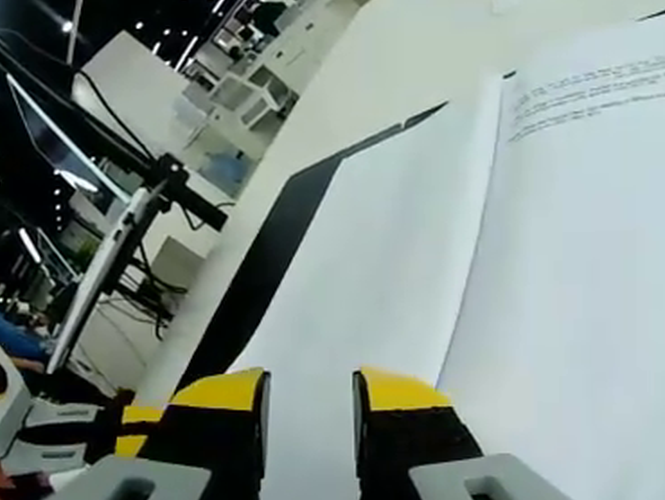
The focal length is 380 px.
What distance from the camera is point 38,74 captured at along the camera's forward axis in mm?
429

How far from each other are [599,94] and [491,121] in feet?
0.234

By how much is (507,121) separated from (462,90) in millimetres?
85

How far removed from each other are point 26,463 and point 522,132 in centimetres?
35.0

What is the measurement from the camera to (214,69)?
15.326 feet

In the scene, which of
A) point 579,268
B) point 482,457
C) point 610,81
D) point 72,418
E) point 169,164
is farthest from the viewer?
point 169,164

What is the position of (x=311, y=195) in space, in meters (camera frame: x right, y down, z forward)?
(-0.020, -0.053, 0.367)

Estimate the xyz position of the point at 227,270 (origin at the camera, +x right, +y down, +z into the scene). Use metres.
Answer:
(-0.120, 0.025, 0.426)

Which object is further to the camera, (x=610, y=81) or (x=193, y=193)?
(x=193, y=193)

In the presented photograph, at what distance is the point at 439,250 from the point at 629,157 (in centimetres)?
10.2

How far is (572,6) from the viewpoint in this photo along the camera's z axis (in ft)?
0.649

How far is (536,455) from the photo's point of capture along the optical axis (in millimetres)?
91

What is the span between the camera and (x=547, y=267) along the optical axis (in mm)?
128

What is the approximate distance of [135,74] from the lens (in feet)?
12.566

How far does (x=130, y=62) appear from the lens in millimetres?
3828

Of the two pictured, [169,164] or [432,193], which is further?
[169,164]

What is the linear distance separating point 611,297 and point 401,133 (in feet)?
0.729

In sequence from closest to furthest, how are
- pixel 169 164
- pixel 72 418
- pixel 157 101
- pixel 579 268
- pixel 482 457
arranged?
1. pixel 482 457
2. pixel 579 268
3. pixel 72 418
4. pixel 169 164
5. pixel 157 101

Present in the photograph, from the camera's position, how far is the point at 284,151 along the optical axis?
53.7 centimetres

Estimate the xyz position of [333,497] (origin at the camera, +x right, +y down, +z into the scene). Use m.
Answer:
(0.002, 0.106, 0.138)

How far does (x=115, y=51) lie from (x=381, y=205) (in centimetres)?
508.0

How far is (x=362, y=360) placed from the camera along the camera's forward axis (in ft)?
0.592

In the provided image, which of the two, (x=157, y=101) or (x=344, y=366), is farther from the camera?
(x=157, y=101)
